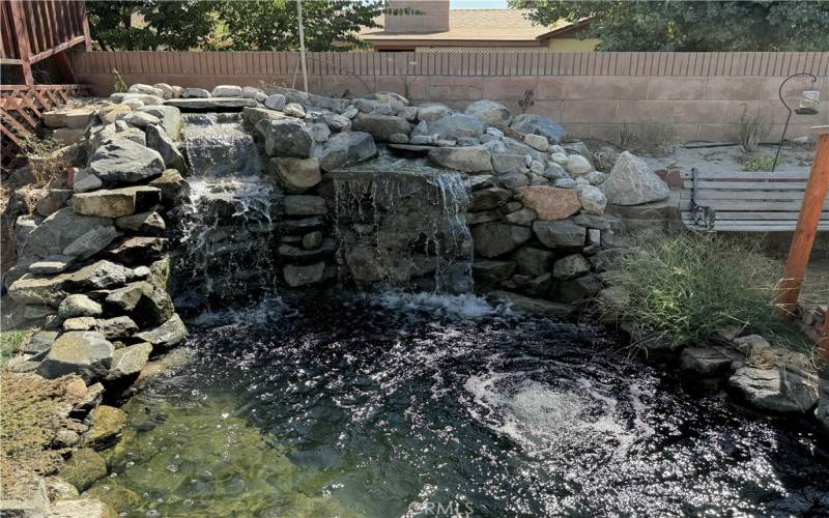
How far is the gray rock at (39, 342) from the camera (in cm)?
386.7
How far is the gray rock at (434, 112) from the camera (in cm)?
660.9
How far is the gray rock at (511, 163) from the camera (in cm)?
589.1
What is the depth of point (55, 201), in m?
5.078
